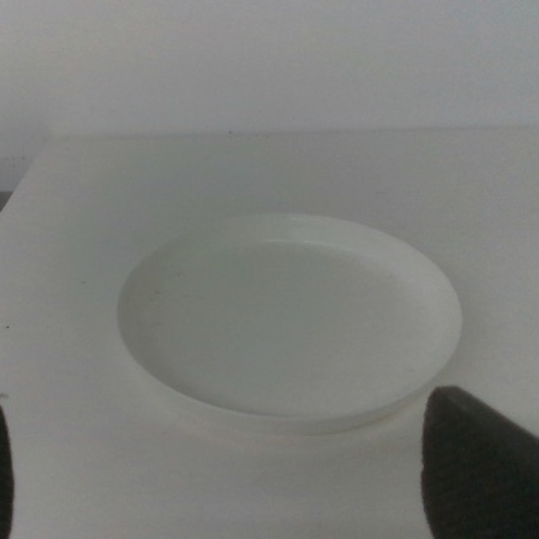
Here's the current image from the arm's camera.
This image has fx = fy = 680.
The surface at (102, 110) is 3 cm above the table.
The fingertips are 15 cm off the table.
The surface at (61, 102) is 3 cm above the table.
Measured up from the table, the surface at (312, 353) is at 0 cm.
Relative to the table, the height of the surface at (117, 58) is 7 cm.
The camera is 24 cm above the table.
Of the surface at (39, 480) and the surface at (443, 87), the surface at (39, 480) is lower.
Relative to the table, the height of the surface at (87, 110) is 3 cm.
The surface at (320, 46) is 8 cm above the table.
